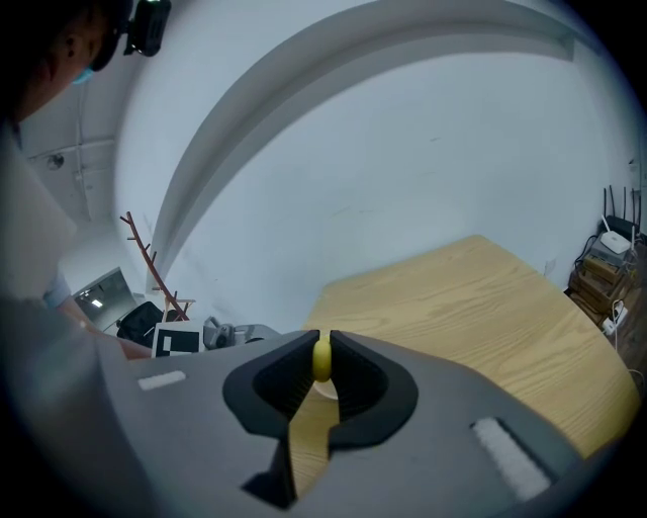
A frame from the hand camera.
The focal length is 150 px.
What's the z-distance of point <237, 332> from the camera in mm?
188 mm

How far is point <302, 242> from where the picture was taken in mm?
586 mm

Point <311, 189> — depth in mm?
493 mm

How far from the camera would you say point <308, 190> is in mm?
497 mm

Is it point <413, 273> or point <194, 318> that's closer to the camera?
Point <413, 273>

Distance of point <461, 203> from camera < 800 mm? Answer yes or no.
Yes

